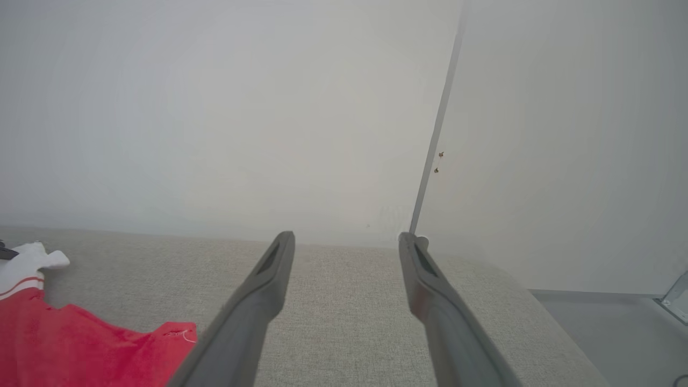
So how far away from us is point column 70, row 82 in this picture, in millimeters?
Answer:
463 mm
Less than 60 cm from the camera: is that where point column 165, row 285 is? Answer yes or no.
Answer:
yes
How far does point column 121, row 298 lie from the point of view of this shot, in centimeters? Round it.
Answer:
28 cm
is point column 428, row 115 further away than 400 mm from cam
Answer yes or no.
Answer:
yes
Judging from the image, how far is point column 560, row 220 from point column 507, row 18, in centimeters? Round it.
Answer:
50 cm
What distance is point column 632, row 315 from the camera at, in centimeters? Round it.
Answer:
73 cm
